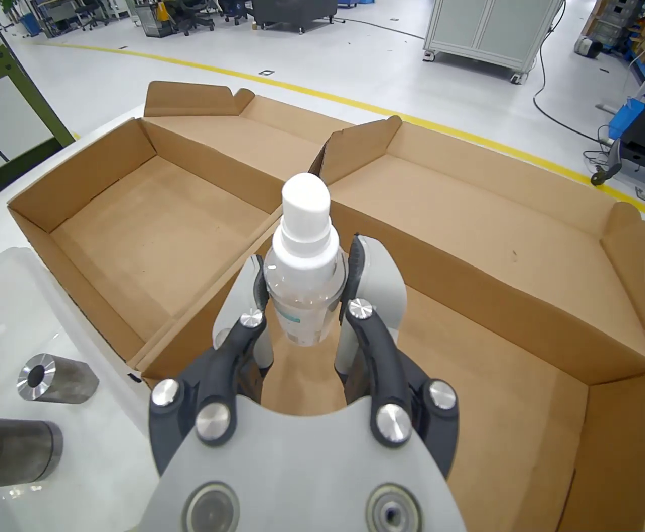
### The spot at pixel (539, 420) and the spot at pixel (49, 322): which of them is farther from the lens?
The spot at pixel (49, 322).

### distance from camera to the spot at pixel (531, 474)?
0.16 m.

### Would you say the spot at pixel (471, 154) lies more than 0.57 m from where the camera is? Return a boolean.
False

### Report the depth value at the spot at pixel (522, 55).
1.64 m.

### Camera-to-spot at pixel (533, 346) range?
0.21 m.

### What's the camera's distance to the spot at pixel (347, 130)?
0.25 m.

### how far apart the spot at pixel (539, 420) and the spot at pixel (531, 474)
0.04 m.

